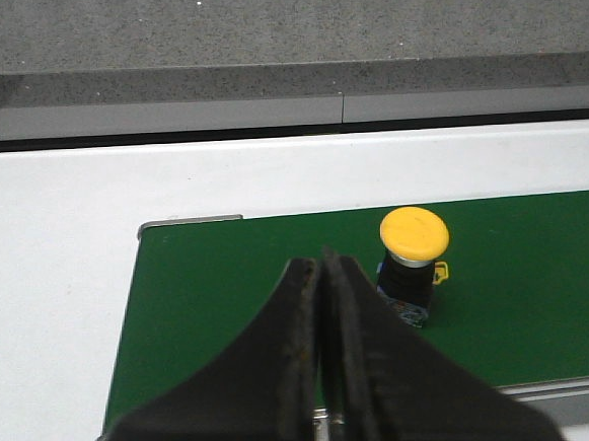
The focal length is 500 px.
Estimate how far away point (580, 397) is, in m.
0.309
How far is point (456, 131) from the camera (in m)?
0.580
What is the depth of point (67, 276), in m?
0.429
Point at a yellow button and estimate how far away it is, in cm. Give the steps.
Location: (413, 232)
Edge pixels: (380, 233), (448, 233)
Apparent size = 448 − 380 = 68 px
True size ≈ 3.6 cm
Distance from the camera = focal length × true size / apparent size = 500 × 3.6 / 68 = 26.5 cm
